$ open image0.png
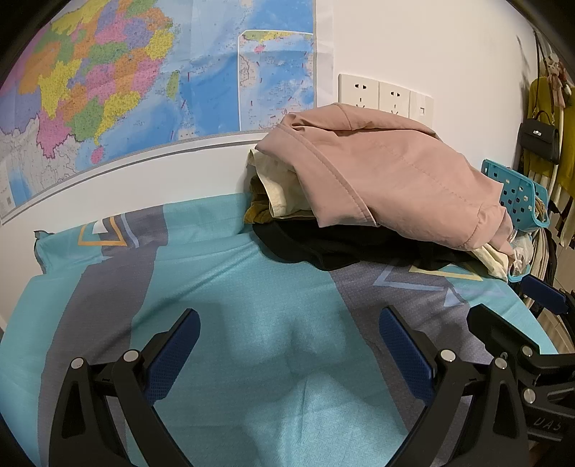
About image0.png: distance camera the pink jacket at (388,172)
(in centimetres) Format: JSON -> {"answer_cm": 26.3}
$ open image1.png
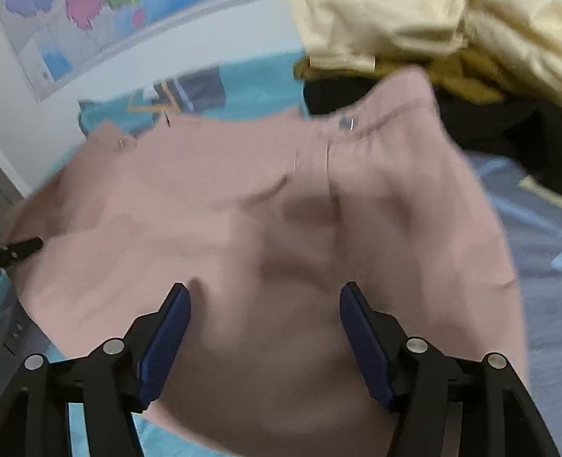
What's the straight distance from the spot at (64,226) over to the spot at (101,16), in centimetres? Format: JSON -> {"answer_cm": 39.8}
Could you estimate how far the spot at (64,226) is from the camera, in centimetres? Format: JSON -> {"answer_cm": 24.7}
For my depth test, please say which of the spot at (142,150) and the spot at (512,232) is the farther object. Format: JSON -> {"answer": "spot at (142,150)"}
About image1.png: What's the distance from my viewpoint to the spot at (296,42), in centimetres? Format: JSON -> {"answer_cm": 33.9}
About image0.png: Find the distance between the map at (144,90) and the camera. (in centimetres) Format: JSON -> {"answer_cm": 27.3}
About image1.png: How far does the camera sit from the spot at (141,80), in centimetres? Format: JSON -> {"answer_cm": 45.3}
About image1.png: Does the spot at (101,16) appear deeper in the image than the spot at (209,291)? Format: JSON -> {"answer": true}
